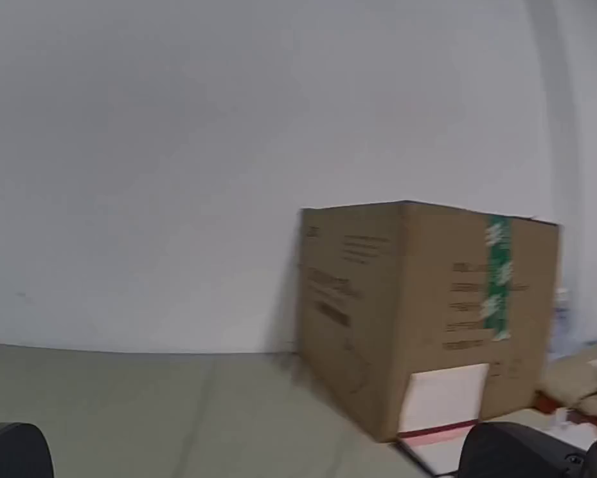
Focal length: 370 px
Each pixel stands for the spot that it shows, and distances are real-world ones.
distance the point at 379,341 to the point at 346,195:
63.3 centimetres
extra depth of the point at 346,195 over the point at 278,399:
44.2 centimetres
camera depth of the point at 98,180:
101.9 centimetres
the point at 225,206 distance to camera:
114.2 centimetres
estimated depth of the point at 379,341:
72.6 centimetres
